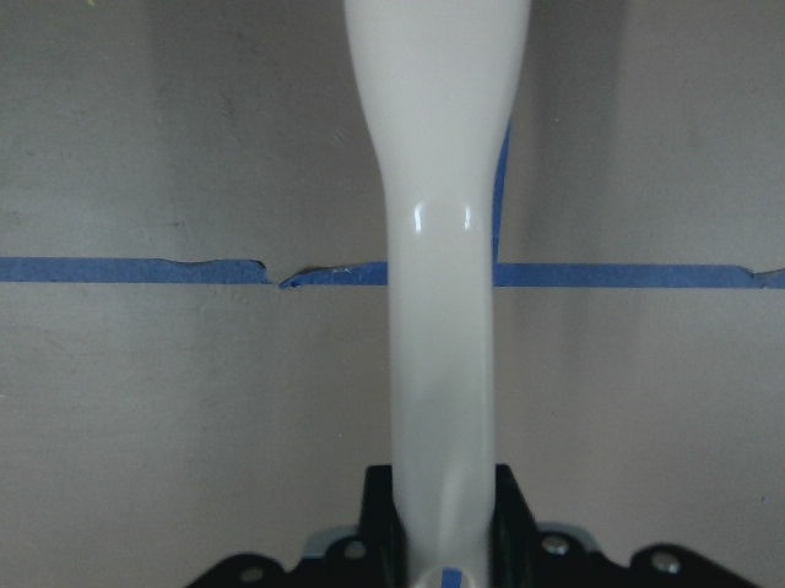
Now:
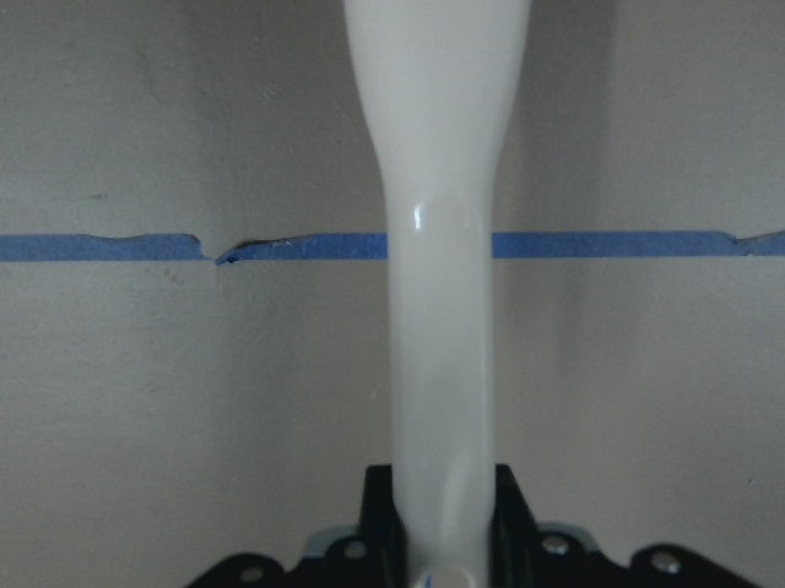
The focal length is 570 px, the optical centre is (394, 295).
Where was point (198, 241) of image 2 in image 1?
[264, 267]
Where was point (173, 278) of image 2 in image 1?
[238, 300]
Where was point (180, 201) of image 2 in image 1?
[251, 230]
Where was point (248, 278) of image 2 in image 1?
[307, 301]
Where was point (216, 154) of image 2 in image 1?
[287, 189]
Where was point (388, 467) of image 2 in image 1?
on the gripper
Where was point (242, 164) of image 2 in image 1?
[310, 198]
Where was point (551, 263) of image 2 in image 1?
[585, 292]
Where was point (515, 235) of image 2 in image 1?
[554, 266]
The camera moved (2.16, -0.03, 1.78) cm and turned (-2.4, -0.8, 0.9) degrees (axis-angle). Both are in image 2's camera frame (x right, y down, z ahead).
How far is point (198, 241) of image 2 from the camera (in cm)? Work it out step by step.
In image 1: (264, 267)
Lens distortion: small
With the camera's turn undone = (264, 267) rotated by (2.4, 0.8, -0.9) degrees = (271, 245)
Disparity in x = 271 - 198 = 73 px
Pixels from centre = 271 - 394 = -123 px
Depth = (focal length * move right - pixels from centre * move ahead) / disparity = (570 * 2.16 - (-123) * 1.78) / 73 = (1231.2 - (-218.94)) / 73 = 1450.14 / 73 = 19.9 cm
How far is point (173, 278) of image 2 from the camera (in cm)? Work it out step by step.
In image 1: (238, 300)
Lens distortion: small
With the camera's turn undone = (238, 300) rotated by (2.4, 0.8, -0.9) degrees = (246, 279)
Disparity in x = 246 - 173 = 73 px
Pixels from centre = 246 - 394 = -148 px
Depth = (focal length * move right - pixels from centre * move ahead) / disparity = (570 * 2.16 - (-148) * 1.78) / 73 = (1231.2 - (-263.44)) / 73 = 1494.64 / 73 = 20.5 cm
